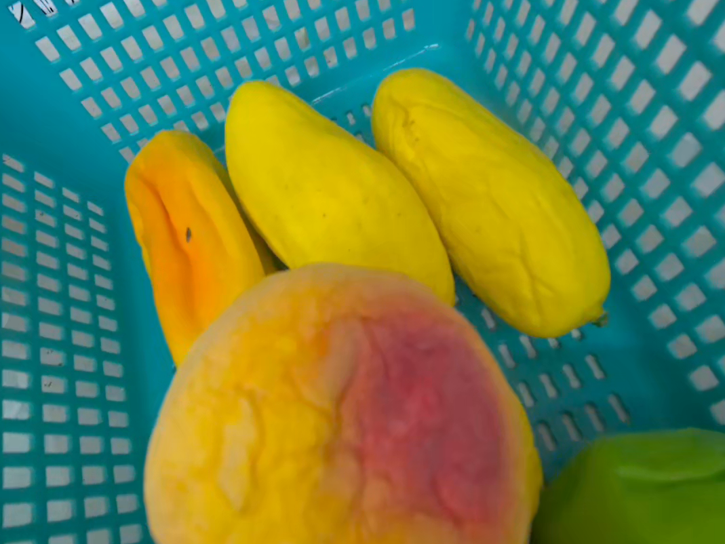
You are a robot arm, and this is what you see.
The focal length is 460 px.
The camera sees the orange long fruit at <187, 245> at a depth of 169 mm.
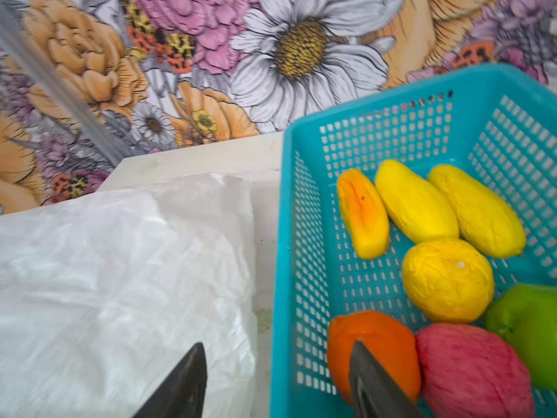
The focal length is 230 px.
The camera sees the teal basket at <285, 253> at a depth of 202 mm.
